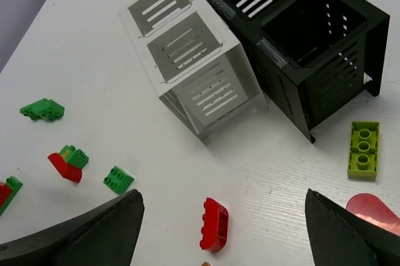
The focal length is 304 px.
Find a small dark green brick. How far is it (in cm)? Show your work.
Pixel: (118, 178)
Endpoints: (111, 190), (124, 172)
Apparent size = √((124 - 111)² + (190 - 172)²) = 22 px
Real size ≈ 3.3 cm
Depth = focal length × real size / apparent size = 304 × 3.3 / 22 = 45.6 cm
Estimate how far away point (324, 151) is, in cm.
38.2
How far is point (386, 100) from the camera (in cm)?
37.9
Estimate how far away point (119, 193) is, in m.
0.459
